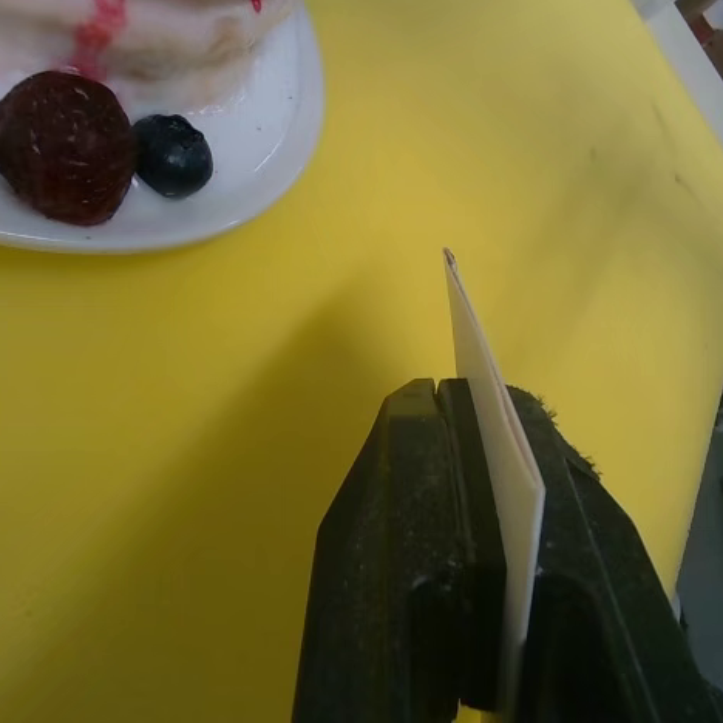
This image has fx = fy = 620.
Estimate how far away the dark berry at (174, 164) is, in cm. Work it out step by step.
Actual span ≈ 1.3 cm
Edges: (169, 115), (178, 198)
Apparent span = sqrt((178 - 169)^2 + (198 - 115)^2) = 83 px
Depth = focal length * actual span / apparent span = 620 * 1.3 / 83 = 9.7 cm
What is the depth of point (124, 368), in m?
0.095
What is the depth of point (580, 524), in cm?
6.2
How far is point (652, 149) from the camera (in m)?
0.291
